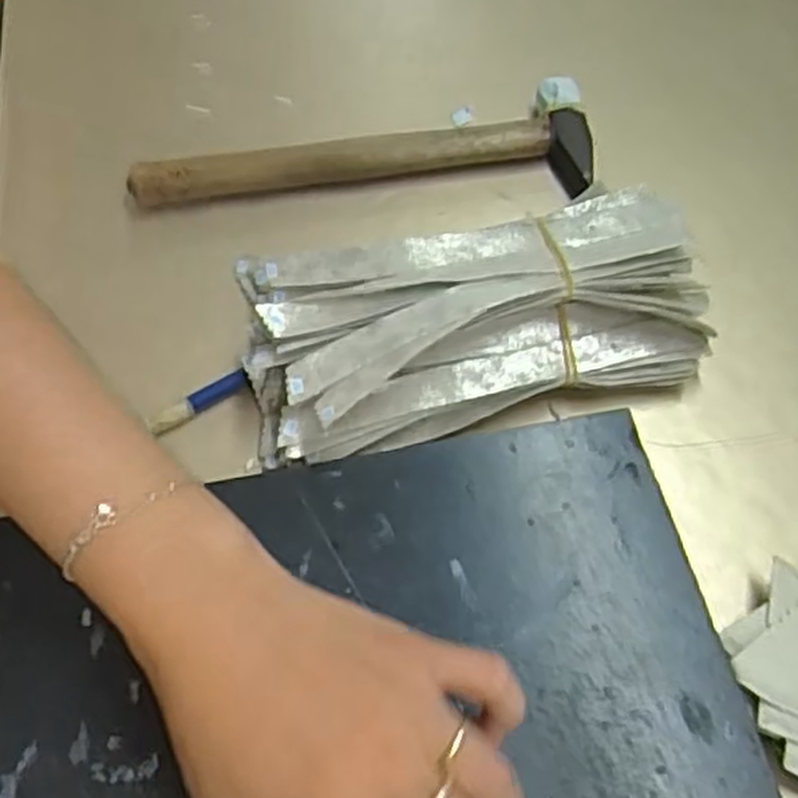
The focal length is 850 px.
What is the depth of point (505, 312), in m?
0.38
